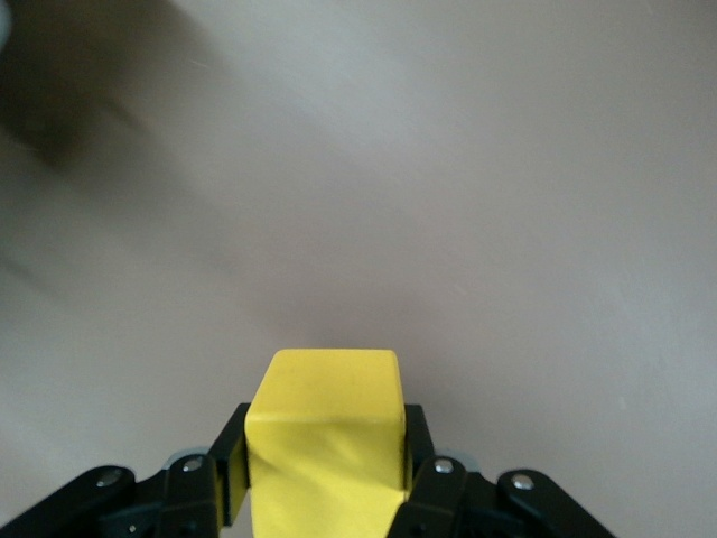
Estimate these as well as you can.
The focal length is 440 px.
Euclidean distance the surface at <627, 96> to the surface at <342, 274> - 10.3 inches.
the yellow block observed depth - 5.1 inches.
